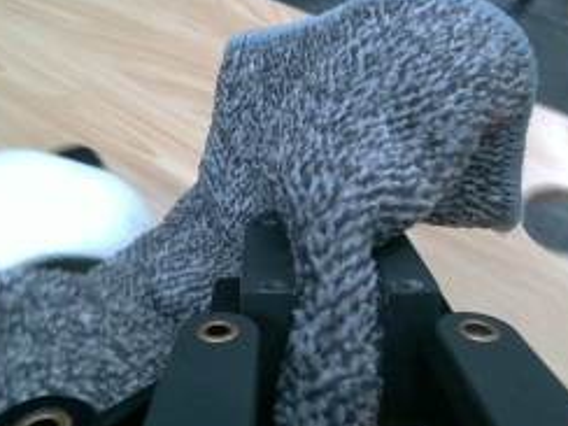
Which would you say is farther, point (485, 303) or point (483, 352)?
point (485, 303)

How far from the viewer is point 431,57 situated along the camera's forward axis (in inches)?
3.52

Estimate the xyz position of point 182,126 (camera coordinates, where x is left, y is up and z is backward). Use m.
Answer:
(0.074, 0.062, -0.368)

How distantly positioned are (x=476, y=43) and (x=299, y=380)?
0.065m

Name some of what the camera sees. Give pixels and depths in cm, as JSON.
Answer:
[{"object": "knit", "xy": [366, 126], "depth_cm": 8.9}, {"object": "white plush", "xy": [5, 215], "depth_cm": 20.5}]

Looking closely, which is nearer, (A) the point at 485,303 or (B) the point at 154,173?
(A) the point at 485,303

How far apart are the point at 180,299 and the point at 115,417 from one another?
0.132ft

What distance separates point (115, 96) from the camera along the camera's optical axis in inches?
15.37

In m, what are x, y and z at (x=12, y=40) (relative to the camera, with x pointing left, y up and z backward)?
(0.237, 0.150, -0.438)

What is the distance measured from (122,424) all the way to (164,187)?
28.5 cm

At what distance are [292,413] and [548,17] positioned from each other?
163.5 cm

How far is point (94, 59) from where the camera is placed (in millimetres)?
417

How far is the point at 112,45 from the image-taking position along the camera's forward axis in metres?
0.426

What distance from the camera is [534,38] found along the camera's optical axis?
137.4cm

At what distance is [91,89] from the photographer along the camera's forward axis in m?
0.396

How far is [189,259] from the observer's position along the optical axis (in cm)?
11.2

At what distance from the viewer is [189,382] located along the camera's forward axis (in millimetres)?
61

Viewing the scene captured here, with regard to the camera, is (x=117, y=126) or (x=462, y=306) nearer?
(x=462, y=306)
